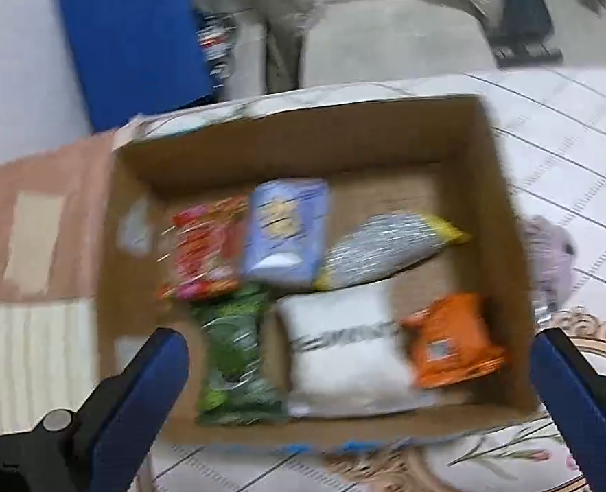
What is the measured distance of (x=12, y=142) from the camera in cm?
64.1

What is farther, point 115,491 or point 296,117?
point 296,117

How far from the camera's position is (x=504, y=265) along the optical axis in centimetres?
30.2

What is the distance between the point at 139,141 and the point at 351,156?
206mm

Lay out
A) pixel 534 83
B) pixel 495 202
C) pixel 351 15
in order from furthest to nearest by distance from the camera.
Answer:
pixel 351 15
pixel 534 83
pixel 495 202

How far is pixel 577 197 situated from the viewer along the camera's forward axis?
37.8 centimetres

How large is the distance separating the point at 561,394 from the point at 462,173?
1.127ft

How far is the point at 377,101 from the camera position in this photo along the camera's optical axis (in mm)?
325

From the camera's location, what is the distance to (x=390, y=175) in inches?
16.31

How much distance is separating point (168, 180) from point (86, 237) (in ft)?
0.520

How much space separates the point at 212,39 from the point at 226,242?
0.680m

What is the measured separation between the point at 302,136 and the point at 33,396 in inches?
18.80

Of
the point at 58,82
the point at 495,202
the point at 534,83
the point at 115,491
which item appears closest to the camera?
the point at 115,491

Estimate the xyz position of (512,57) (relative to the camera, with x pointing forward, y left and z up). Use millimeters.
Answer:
(1183, -700, 634)

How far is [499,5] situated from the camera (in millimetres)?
789

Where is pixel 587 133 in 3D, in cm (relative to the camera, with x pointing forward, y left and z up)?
(39.2, -32.9, 12.6)

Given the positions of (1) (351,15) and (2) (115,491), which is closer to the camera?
(2) (115,491)

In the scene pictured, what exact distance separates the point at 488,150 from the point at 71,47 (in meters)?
0.903

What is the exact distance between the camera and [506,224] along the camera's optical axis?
28.9 cm

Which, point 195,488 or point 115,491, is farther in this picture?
point 195,488

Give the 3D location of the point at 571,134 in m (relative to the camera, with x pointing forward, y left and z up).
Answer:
(0.396, -0.306, 0.124)

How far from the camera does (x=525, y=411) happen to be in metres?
0.247

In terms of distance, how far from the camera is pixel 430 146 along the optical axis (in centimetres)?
38.1
